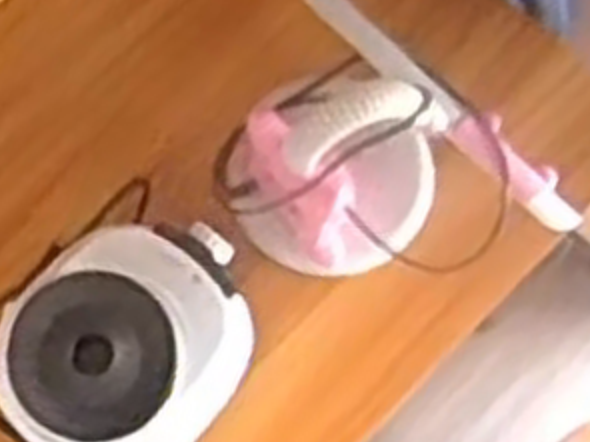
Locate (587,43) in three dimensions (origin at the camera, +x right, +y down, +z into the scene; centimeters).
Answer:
(28.6, -17.4, 147.8)

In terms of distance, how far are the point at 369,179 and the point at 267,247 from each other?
0.101 metres

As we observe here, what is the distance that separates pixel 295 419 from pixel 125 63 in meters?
0.333

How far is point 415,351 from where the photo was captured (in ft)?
4.198

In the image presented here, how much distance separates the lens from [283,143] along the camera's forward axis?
111.8cm

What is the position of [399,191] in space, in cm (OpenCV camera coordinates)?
(8.8, -2.5, 128.5)

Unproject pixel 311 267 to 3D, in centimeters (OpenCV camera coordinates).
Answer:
(1.3, 3.7, 124.4)

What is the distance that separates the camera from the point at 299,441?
4.113ft

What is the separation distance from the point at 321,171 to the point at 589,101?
31.0cm

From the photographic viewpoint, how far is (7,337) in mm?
1087

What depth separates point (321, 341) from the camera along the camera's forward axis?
126.3 cm

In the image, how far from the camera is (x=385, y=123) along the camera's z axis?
1.095 m

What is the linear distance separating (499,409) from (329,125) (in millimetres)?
917

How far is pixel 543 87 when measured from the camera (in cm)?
129.9

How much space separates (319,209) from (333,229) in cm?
6.6

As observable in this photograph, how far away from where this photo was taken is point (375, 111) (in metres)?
1.085

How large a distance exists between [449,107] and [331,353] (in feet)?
0.823

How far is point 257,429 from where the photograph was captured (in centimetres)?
124.2
